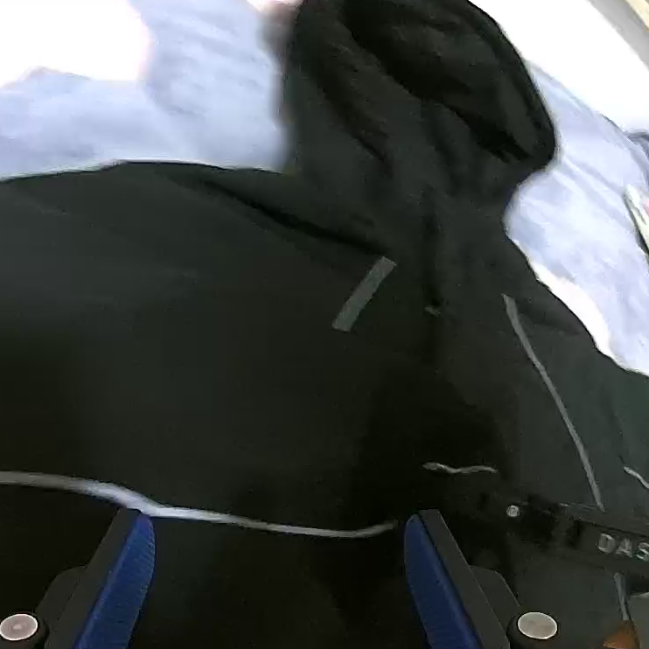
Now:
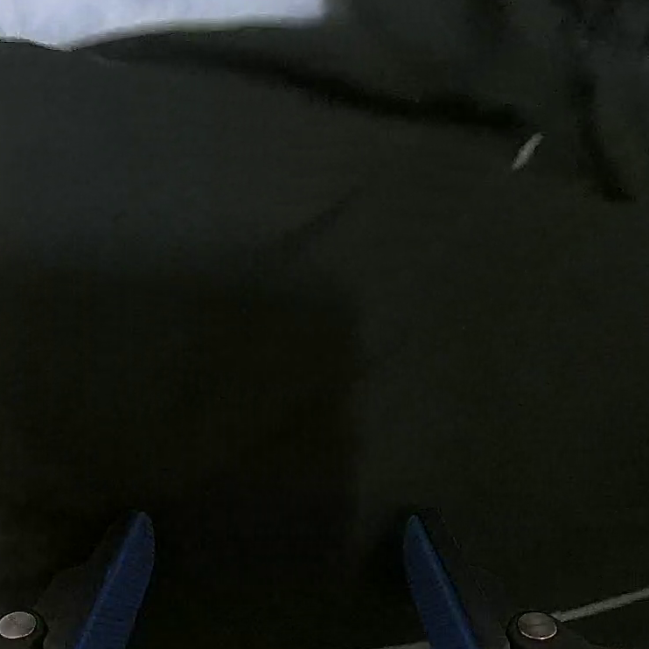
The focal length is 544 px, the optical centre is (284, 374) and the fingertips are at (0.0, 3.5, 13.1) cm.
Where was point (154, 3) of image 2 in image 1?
[180, 123]
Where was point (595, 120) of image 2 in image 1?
[433, 251]
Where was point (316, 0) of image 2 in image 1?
[280, 145]
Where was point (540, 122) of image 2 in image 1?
[396, 249]
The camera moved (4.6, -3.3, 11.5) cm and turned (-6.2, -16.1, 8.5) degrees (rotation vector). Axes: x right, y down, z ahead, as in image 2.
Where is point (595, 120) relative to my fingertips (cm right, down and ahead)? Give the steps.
Same point in image 1: (433, 251)
Lens distortion: too large to triangulate
Depth by eye ≈ 17.1 cm
Right of the camera ≈ 12.2 cm
Down from the camera ≈ -10.0 cm
From the fingertips = (right, down, depth) - fingertips = (12.2, -10.0, 17.1) - (0.0, 3.5, 13.1) = (12.2, -13.5, 4.0) cm
If I closed now, would that point be between the fingertips? no
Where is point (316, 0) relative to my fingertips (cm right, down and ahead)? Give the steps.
Same point in image 1: (280, 145)
Lens distortion: too large to triangulate
Depth by eye ≈ 18.4 cm
Right of the camera ≈ 1.3 cm
Down from the camera ≈ -15.3 cm
From the fingertips = (right, down, depth) - fingertips = (1.3, -15.3, 18.4) - (0.0, 3.5, 13.1) = (1.3, -18.8, 5.3) cm
If I closed now, would that point be between the fingertips? no
